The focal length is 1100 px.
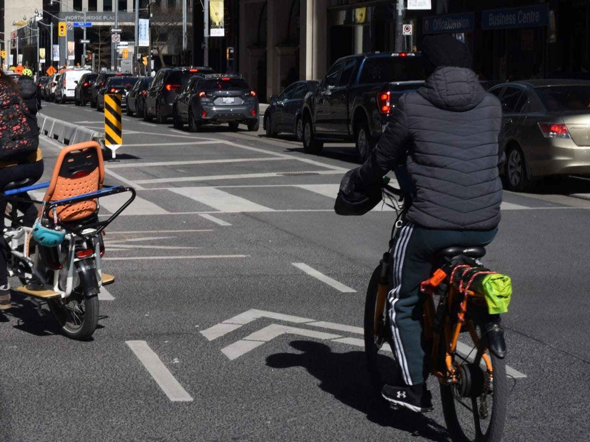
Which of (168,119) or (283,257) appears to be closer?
(283,257)

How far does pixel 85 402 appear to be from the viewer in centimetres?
543

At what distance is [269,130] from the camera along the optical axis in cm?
2830

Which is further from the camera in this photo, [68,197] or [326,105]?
[326,105]

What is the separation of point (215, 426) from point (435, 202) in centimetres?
147

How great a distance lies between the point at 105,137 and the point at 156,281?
12.7 m

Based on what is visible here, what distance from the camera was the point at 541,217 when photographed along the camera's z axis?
12.8 metres

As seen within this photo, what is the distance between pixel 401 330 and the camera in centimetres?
477

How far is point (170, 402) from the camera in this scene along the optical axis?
5455 mm

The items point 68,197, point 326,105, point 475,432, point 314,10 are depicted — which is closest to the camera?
point 475,432

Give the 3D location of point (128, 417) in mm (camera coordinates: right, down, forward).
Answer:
(-792, 932, 5201)

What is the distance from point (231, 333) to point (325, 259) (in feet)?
9.66

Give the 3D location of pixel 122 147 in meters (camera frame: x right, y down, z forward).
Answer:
(-3.86, -1.65, 24.57)

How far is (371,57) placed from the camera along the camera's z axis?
20.9 meters

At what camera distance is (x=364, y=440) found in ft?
16.1

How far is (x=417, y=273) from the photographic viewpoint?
4.74 meters

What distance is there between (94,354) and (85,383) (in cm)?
66

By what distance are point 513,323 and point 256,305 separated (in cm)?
180

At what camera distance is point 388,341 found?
5.09 m

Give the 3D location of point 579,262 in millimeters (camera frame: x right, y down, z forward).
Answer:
(2502, 369, 9721)

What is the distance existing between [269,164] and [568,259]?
34.3 feet

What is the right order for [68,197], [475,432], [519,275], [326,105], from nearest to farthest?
[475,432] → [68,197] → [519,275] → [326,105]

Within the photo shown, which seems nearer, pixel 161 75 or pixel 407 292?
pixel 407 292
